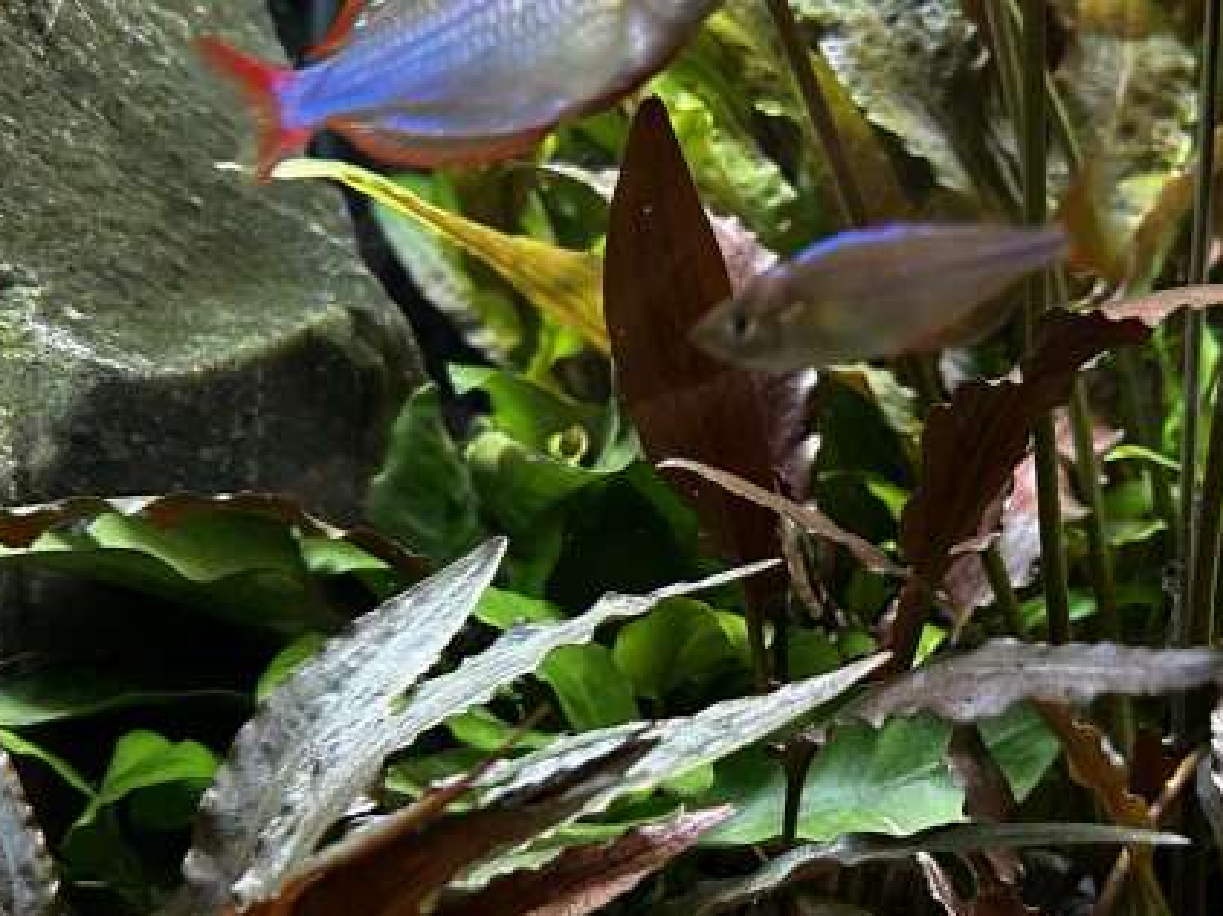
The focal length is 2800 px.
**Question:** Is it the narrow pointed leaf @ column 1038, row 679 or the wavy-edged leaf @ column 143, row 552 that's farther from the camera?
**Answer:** wavy-edged leaf

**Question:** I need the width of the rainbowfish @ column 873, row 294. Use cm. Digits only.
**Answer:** 1.9

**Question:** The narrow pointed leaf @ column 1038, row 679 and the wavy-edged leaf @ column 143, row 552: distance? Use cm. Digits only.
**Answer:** 25.3

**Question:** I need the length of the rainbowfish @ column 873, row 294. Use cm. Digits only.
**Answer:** 5.7

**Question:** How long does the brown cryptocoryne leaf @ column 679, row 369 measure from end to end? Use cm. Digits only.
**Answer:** 11.0

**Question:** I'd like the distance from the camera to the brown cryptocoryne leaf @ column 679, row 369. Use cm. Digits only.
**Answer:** 62.5

